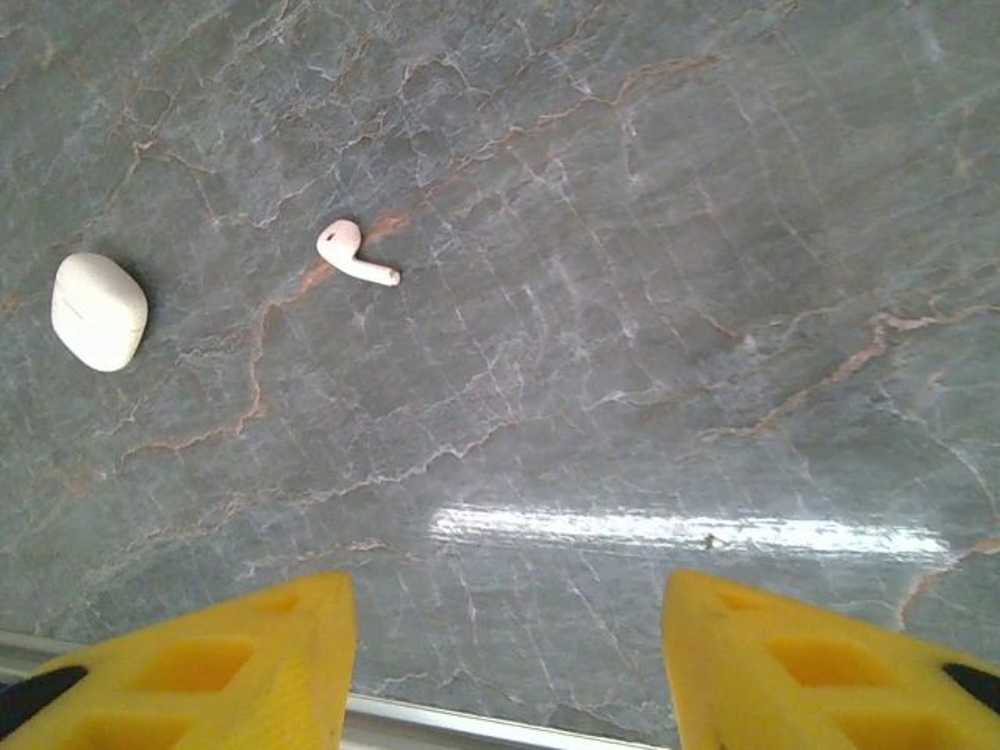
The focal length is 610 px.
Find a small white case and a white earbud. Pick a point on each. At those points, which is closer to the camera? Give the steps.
Small white case: at (99, 303), depth ~ 25.5 cm
White earbud: at (338, 242), depth ~ 22.0 cm
Compare the depths: 22.0 < 25.5
Closer to the camera: white earbud
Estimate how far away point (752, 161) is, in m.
0.172
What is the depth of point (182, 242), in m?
0.258
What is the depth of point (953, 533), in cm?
16.7
